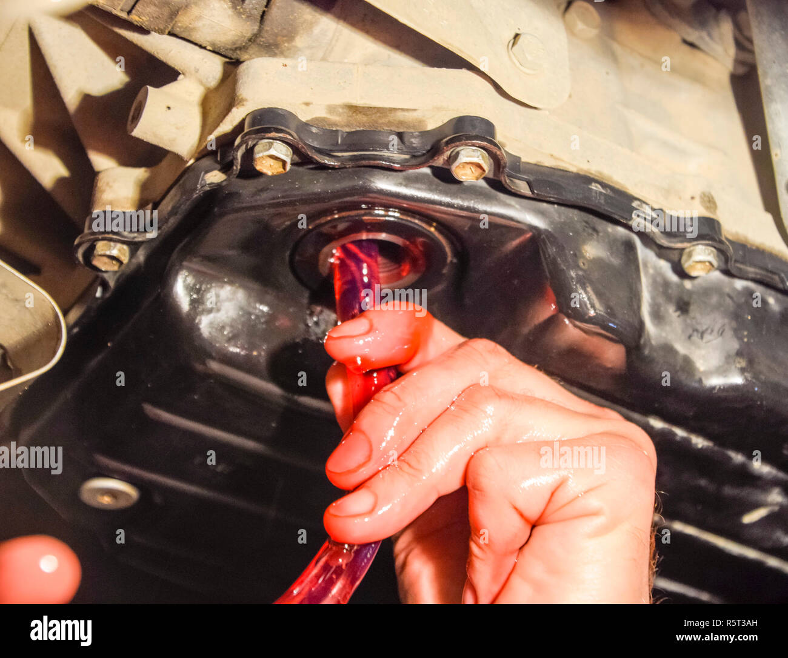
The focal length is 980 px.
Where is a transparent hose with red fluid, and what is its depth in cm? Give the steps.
Position in the image: (334, 555)
Edges: (331, 602), (362, 243)
Size in the image = sqrt((362 - 331)**2 + (602 - 243)**2) = 360 px
Physical size ~ 13.0 cm
Depth = focal length * physical size / size in the image = 980 * 13.0 / 360 = 35.4 cm
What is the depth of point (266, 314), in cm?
41.7
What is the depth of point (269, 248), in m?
0.386
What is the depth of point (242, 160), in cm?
33.8
